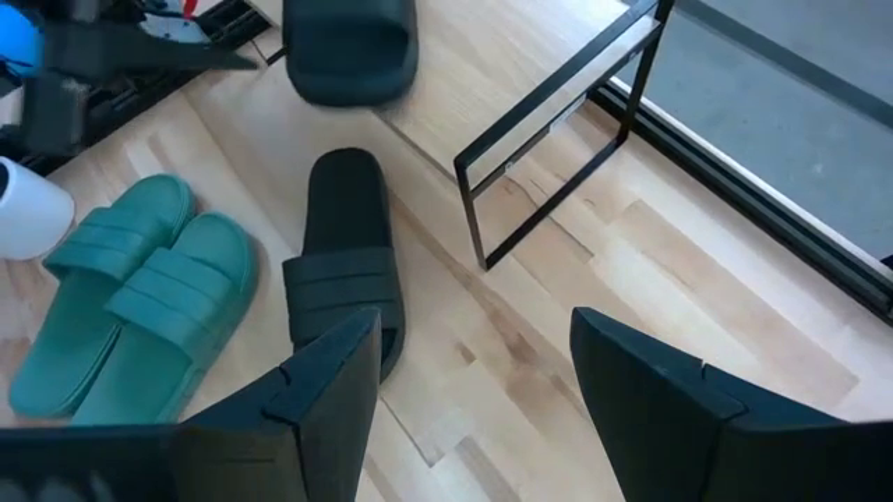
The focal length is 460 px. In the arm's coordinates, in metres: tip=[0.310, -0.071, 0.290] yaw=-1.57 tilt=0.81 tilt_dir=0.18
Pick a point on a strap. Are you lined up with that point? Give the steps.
Strap: at (172, 300)
Where the gripper would land, going straight down: (521, 422)
Error right in the image ≈ -0.303 m
Error up in the image ≈ 0.099 m
Image right, in the arm's axes = (cos(yaw), sin(yaw)) = (cos(-1.57), sin(-1.57)) = (0.001, -1.000)
Image up, in the arm's axes = (-sin(yaw), cos(yaw)) = (1.000, 0.001)
Move = error right × image right + error up × image up = -0.303 × (0.001, -1.000) + 0.099 × (1.000, 0.001) = (0.099, 0.303) m
Goal = tip + move = (0.310, -0.071) + (0.099, 0.303) = (0.409, 0.232) m
Distance to move = √(0.099² + 0.303²) = 0.319 m
Lined up (within 0.02 m)? 0.319 ≥ 0.02, so no
